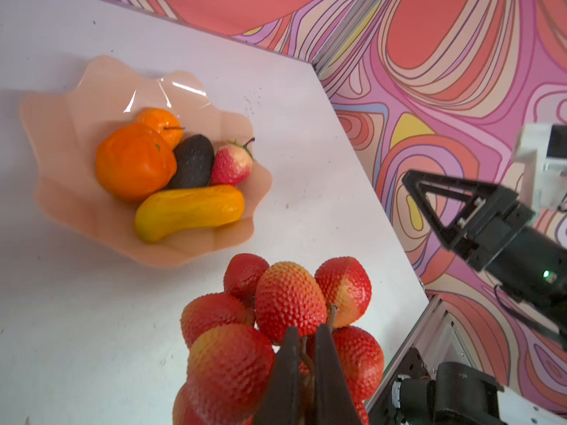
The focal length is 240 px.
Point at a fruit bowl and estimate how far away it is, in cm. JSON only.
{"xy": [67, 122], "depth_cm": 25.0}
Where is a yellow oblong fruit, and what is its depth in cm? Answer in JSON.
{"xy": [173, 210], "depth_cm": 26.4}
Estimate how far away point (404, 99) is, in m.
0.637
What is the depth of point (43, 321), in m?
0.218
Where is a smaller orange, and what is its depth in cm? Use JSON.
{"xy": [159, 119], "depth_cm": 30.7}
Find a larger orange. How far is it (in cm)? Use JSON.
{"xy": [135, 158], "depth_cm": 25.3}
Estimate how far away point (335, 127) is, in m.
0.682
